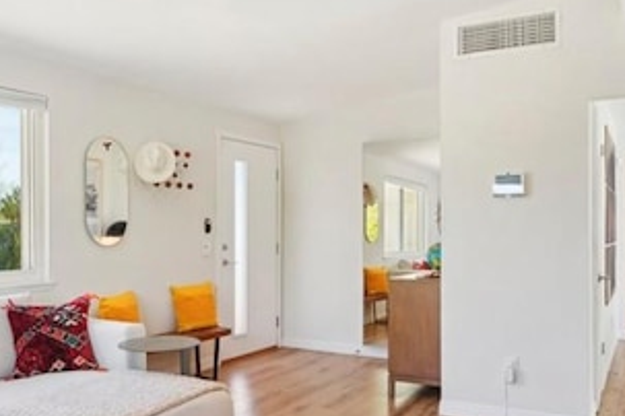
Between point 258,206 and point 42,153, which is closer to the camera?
point 42,153

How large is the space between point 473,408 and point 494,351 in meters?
0.40

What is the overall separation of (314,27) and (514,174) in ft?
5.22

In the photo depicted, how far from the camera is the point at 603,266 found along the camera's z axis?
442 cm

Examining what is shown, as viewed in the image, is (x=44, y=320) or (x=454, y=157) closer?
(x=44, y=320)

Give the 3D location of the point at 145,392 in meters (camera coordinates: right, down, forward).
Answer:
(-0.74, 0.82, 2.67)

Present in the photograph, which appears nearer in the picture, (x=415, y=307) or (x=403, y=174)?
(x=415, y=307)

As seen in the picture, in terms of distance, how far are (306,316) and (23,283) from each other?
289 centimetres

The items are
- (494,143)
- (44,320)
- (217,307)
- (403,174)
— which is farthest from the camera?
(403,174)

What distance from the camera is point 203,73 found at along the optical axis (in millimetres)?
4689

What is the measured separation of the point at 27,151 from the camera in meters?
4.02

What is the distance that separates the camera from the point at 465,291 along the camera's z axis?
3.93 metres

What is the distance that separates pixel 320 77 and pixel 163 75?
1246 millimetres

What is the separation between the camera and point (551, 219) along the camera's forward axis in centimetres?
369

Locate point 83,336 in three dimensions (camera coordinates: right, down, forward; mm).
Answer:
(-1269, 719, 3370)

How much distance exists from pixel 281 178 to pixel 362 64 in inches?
70.1

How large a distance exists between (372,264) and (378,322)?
73 cm

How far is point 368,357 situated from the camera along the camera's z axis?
18.6 feet

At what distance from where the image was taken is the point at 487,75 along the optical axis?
12.9 ft

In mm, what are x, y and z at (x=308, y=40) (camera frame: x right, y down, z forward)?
(-29, -1146, 4263)

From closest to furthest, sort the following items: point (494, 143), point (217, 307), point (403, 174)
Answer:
point (494, 143), point (217, 307), point (403, 174)

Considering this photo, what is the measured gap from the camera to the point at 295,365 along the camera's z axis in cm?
536

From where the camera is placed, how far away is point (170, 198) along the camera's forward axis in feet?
16.4
